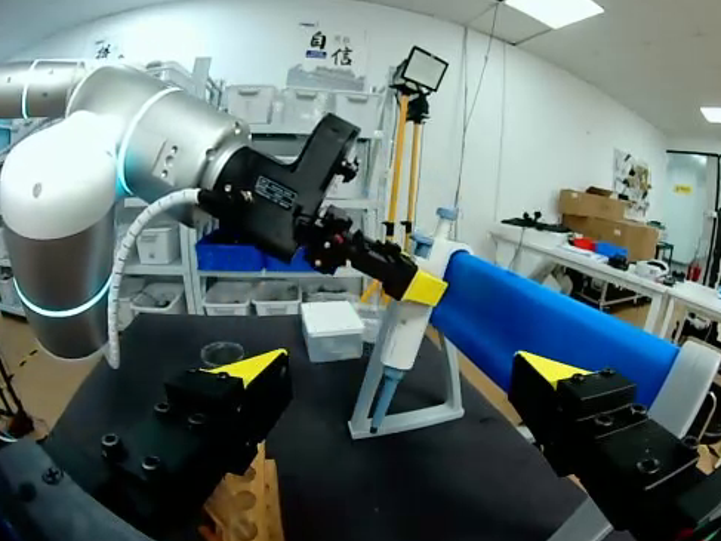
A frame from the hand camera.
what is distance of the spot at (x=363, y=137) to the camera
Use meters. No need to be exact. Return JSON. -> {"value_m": 1.73}
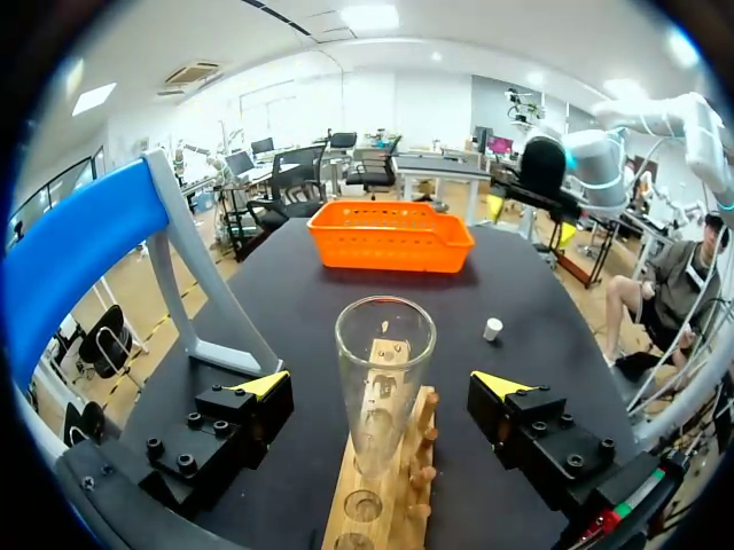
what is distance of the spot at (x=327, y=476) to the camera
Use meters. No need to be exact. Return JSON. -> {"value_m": 0.18}
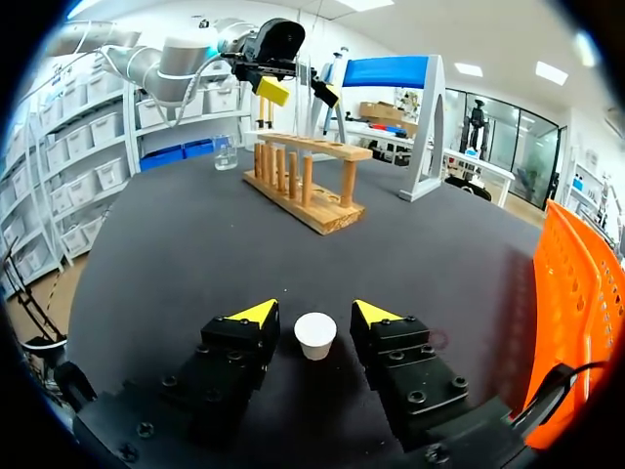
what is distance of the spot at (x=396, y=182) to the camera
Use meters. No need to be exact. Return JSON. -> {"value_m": 0.39}
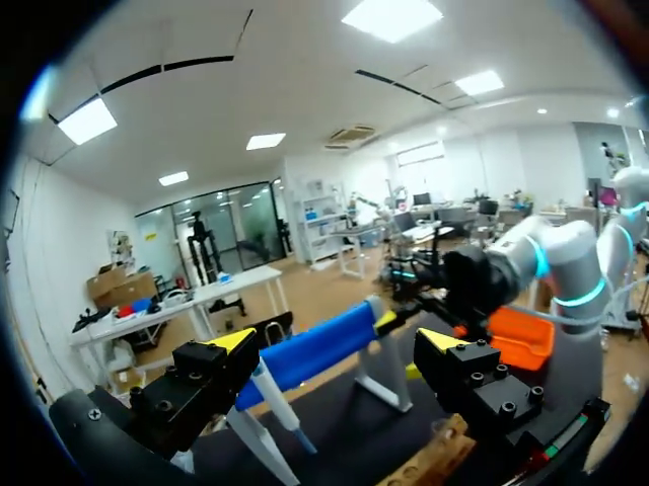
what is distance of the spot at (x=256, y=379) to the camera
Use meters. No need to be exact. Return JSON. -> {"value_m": 0.22}
